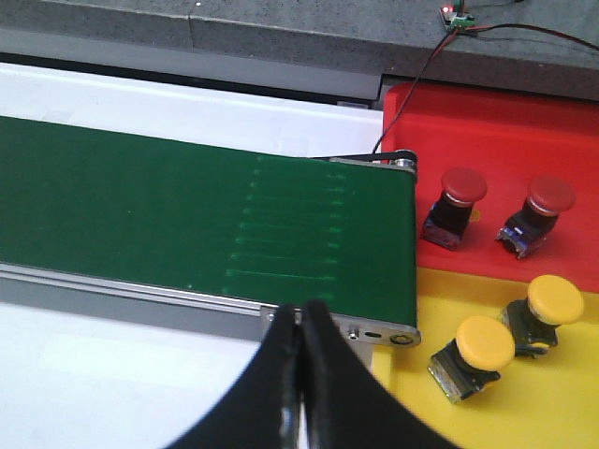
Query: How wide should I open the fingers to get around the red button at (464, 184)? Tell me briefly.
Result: About 3.7 cm across.
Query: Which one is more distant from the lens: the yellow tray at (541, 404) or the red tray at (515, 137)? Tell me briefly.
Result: The red tray is farther.
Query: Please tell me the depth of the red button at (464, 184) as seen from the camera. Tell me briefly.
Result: Maybe 39.7 cm.
